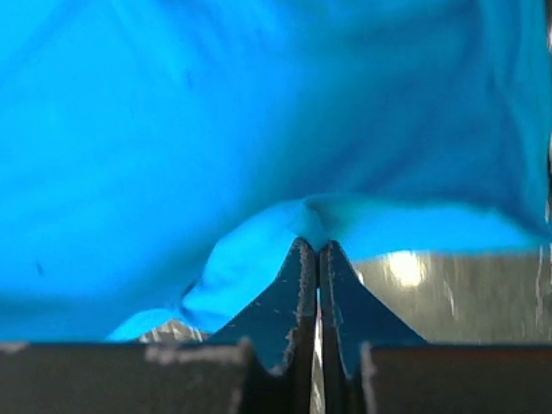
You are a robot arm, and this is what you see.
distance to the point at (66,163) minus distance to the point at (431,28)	123 millimetres.
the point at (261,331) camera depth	86 millimetres.
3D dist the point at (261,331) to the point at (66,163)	293 millimetres.
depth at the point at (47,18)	299 millimetres.
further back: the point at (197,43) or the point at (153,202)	The point at (153,202).
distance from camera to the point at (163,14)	266 millimetres.
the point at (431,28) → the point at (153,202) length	195 millimetres.
